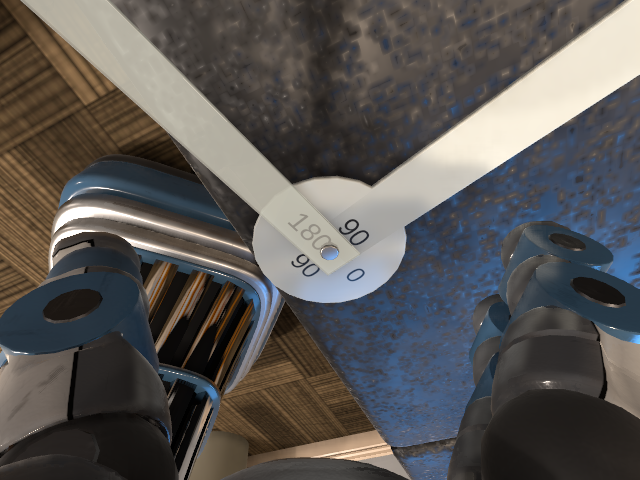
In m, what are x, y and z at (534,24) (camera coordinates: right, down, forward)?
(0.076, -0.076, 0.114)

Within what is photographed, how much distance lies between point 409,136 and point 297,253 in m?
0.078

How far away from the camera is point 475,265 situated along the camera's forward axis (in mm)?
177

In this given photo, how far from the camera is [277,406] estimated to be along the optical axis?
1240 mm

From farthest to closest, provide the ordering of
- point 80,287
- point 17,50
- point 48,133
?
1. point 48,133
2. point 17,50
3. point 80,287

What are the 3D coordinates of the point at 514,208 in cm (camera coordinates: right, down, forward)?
(9.5, -1.5, 15.6)

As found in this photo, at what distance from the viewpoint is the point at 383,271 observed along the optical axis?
0.576ft

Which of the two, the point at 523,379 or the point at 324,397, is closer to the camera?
the point at 523,379

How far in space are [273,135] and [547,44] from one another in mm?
108

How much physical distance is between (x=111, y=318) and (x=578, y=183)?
0.188 m

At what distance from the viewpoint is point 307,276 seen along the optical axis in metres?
0.178

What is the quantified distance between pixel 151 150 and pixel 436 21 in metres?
0.687

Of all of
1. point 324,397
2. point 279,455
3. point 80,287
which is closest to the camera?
point 80,287

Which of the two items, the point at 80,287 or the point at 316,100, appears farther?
the point at 316,100

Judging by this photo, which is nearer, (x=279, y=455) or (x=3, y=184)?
(x=3, y=184)

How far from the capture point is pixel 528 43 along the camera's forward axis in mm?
117

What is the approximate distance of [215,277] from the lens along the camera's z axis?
567mm

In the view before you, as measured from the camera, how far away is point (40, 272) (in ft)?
2.807

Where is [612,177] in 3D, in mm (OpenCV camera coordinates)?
(134, -29, 147)

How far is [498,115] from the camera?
12.9 cm

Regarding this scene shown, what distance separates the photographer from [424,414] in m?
0.270

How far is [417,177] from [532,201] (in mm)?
60

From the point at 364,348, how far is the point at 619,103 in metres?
0.182
